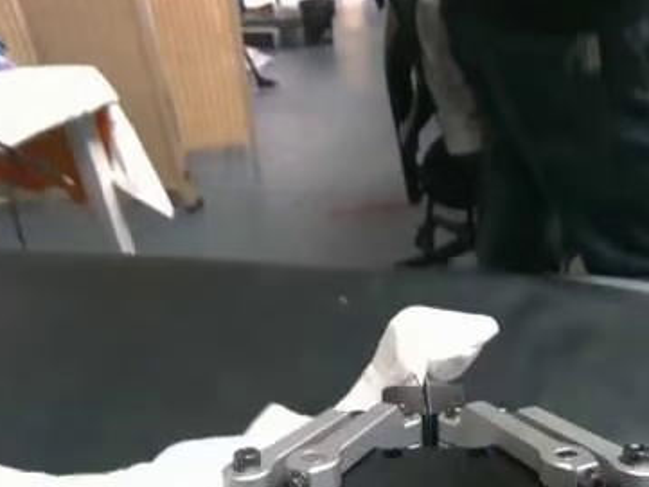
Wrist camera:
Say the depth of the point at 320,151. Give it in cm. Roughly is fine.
About 281 cm
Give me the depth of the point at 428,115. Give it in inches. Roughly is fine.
About 57 in
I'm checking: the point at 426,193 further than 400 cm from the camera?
Nope
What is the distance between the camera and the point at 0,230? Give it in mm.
About 2223 mm
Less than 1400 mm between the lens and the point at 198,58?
Nope
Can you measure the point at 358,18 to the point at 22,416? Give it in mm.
About 5612 mm
